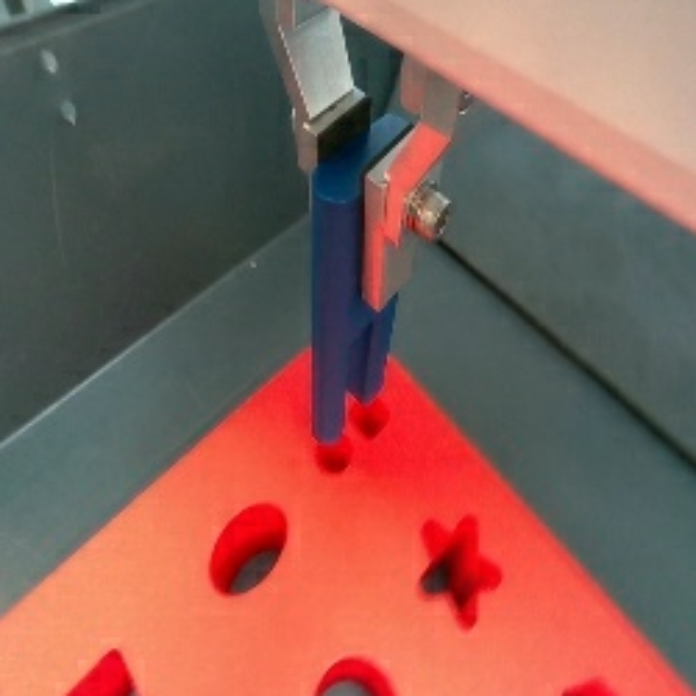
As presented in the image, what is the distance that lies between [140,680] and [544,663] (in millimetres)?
163

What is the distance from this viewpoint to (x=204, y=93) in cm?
27.9

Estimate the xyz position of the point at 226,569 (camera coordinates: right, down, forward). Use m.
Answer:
(-0.059, 0.081, 0.210)

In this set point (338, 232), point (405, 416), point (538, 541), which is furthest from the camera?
point (405, 416)

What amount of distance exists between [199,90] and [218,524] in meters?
0.20

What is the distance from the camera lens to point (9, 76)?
0.21 meters

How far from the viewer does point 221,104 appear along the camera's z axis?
288mm

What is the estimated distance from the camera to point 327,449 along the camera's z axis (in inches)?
8.98

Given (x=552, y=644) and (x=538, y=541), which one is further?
(x=538, y=541)

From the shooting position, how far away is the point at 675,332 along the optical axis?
0.29 meters

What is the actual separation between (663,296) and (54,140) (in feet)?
1.24

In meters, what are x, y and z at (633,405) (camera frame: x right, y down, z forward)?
(0.195, 0.029, 0.299)

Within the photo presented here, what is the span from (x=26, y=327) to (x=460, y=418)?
27.2 cm

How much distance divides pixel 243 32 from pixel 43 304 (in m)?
0.18

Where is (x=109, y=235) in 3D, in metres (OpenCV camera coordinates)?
(-0.149, -0.053, 0.266)

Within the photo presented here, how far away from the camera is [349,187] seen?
0.397 feet

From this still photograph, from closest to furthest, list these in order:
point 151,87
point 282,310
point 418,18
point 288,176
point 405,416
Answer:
point 418,18 < point 405,416 < point 151,87 < point 282,310 < point 288,176

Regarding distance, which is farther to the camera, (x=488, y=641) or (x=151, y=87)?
(x=151, y=87)

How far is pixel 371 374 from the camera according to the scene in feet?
0.63

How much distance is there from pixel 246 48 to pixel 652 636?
0.36 meters

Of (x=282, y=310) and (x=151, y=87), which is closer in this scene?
(x=151, y=87)

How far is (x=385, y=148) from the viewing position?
131 millimetres

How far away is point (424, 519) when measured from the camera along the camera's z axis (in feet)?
0.68
